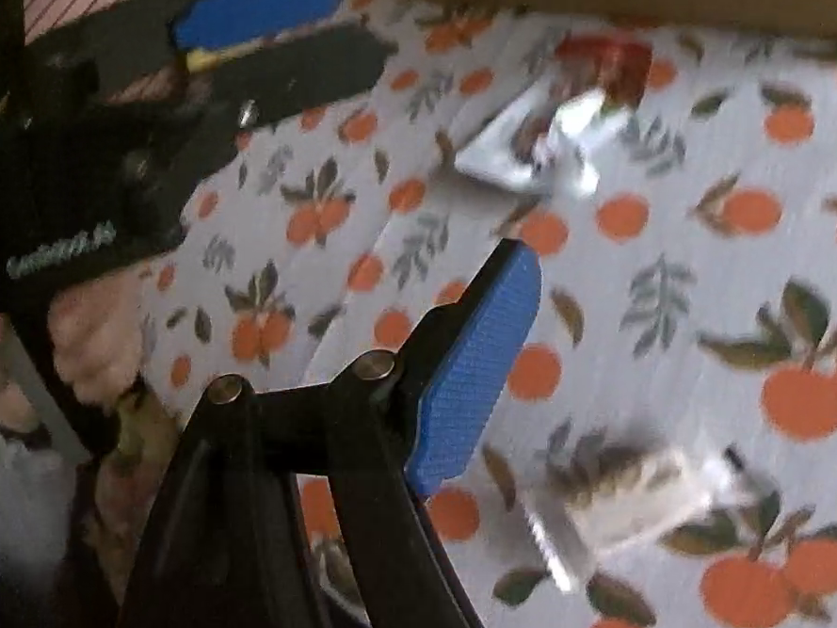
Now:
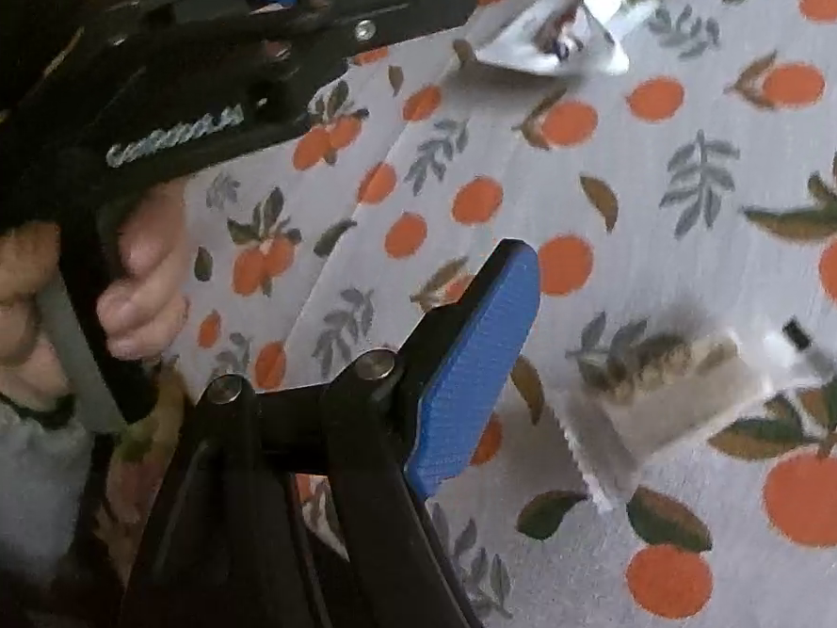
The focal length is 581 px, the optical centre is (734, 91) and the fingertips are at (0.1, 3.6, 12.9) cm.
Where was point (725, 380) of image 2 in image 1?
[670, 494]
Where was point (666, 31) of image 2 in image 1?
[635, 144]
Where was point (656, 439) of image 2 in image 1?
[610, 537]
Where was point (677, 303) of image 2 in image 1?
[632, 419]
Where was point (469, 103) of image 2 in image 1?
[450, 200]
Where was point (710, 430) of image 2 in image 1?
[657, 531]
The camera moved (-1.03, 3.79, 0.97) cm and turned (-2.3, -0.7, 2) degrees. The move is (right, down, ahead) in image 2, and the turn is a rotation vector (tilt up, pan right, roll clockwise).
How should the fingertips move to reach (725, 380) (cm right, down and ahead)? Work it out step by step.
Match in image 1: (670, 494)
Lens distortion: too large to triangulate
Depth ≈ 12.6 cm
Right of the camera ≈ -0.2 cm
Down from the camera ≈ 6.9 cm
Offset = (right, down, depth) - fingertips = (-0.2, 6.9, 12.6) - (0.1, 3.6, 12.9) = (-0.3, 3.3, -0.3) cm
Is that point where the fingertips would close? no
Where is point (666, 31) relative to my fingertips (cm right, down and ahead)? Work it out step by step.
Match in image 1: (635, 144)
Lens distortion: small
With the camera's turn undone = (635, 144) rotated by (2.3, 0.7, -2) degrees = (644, 124)
Disparity in y = 124 - 31 = 93 px
Pixels from centre = 124 - 91 = 33 px
Depth = (focal length · move down - pixels from centre · move ahead) / disparity = (581 · 3.79 - 33 · 0.97) / 93 = (2201.99 - 32.01) / 93 = 2169.98 / 93 = 23.3 cm
Right of the camera = (x - centre x) · depth / focal length = (666 - 734) · 23.3 / 581 = -2.7 cm
Down from the camera = (y - centre y) · depth / focal length = (31 - 91) · 23.3 / 581 = -2.4 cm
Offset = (right, down, depth) - fingertips = (-2.7, -2.4, 23.3) - (0.1, 3.6, 12.9) = (-2.8, -6.0, 10.4) cm
Is that point where the fingertips would close? no
